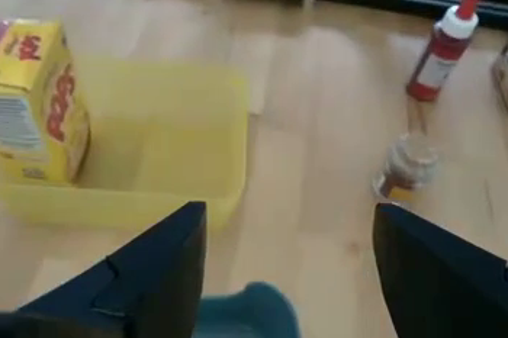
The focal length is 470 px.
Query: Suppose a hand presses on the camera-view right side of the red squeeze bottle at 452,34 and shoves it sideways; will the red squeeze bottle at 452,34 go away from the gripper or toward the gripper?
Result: Toward the gripper
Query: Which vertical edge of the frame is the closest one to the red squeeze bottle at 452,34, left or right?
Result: Right
